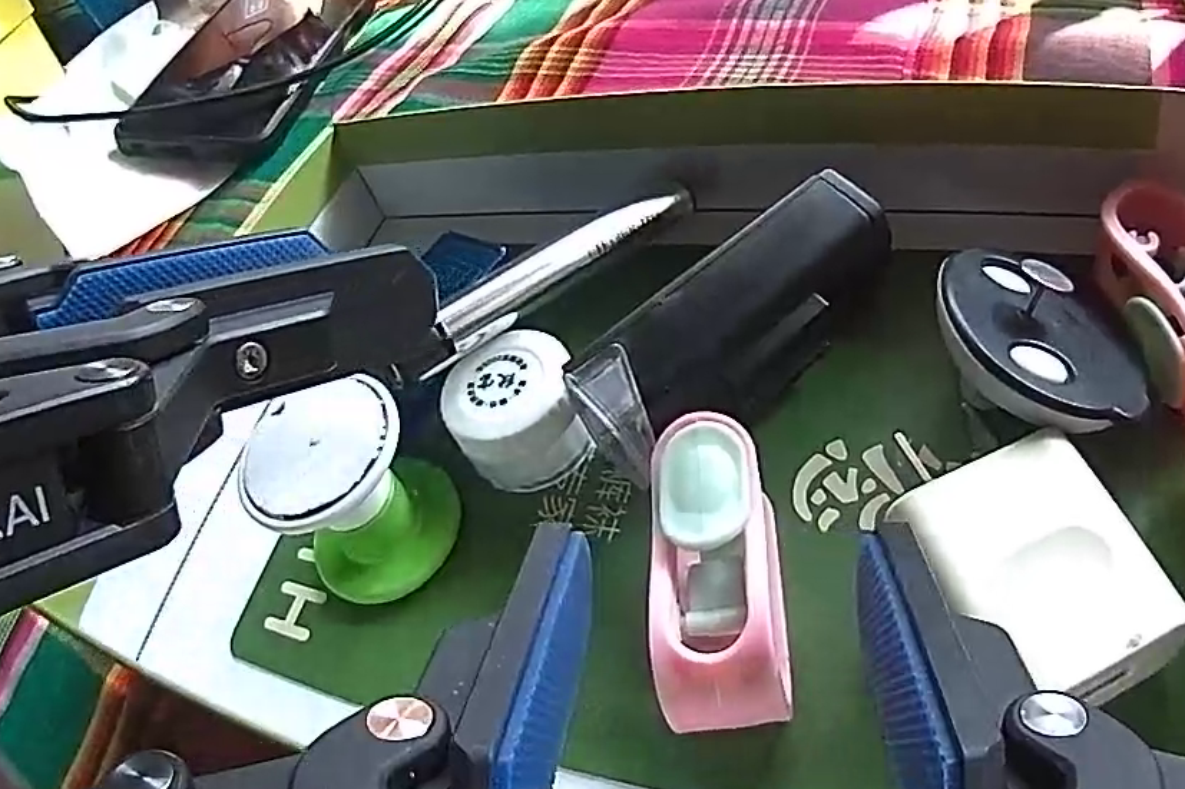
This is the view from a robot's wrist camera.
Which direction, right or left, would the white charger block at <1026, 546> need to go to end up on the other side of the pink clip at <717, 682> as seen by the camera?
left
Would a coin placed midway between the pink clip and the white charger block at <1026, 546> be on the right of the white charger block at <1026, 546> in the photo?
no
